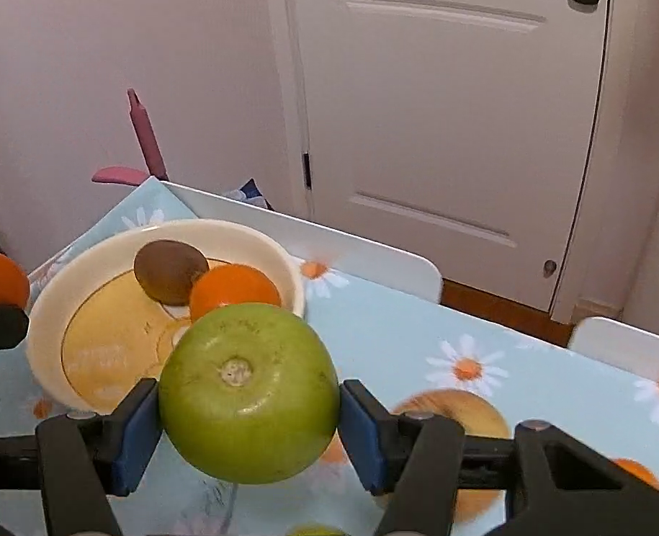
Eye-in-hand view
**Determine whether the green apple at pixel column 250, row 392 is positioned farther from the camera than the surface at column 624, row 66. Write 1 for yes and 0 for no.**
0

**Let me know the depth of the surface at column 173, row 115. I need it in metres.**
It's about 1.099m away.

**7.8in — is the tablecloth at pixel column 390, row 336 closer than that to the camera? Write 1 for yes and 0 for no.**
0

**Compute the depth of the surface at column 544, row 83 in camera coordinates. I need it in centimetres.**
Somewhere near 105.5cm.

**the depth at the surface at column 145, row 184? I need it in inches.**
The camera is 17.9in from the surface at column 145, row 184.

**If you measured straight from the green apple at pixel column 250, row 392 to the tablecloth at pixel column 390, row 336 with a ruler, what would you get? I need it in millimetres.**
~263mm

